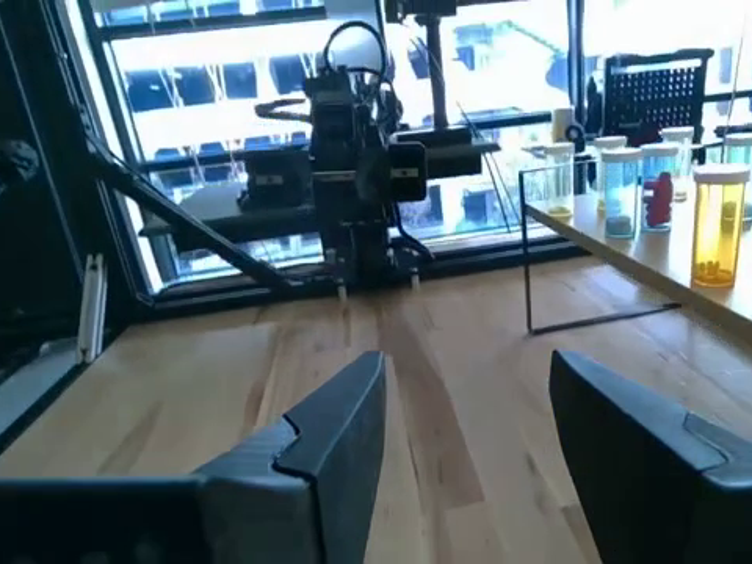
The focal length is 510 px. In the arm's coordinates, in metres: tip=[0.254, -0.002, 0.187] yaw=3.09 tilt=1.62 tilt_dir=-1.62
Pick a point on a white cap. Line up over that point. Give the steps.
White cap: at (712, 173)
Going straight down, the gripper lands: below the picture
Gap right in the picture ≈ 0.133 m
Gap up in the picture ≈ 0.160 m
Picture right, in the arm's axes = (cos(yaw), sin(yaw)) = (cos(3.09), sin(3.09)) = (-0.999, 0.052)
Picture up, in the arm's axes = (-sin(yaw), cos(yaw)) = (-0.052, -0.999)
Move = gap right × picture right + gap up × picture up = 0.133 × (-0.999, 0.052) + 0.160 × (-0.052, -0.999) = (-0.141, -0.153) m
Goal = tip + move = (0.254, -0.002) + (-0.141, -0.153) = (0.113, -0.155) m
Length of the move = √((-0.141)² + (-0.153)²) = 0.208 m
Already lined up (within 0.02 m)? 0.208 ≥ 0.02, so no
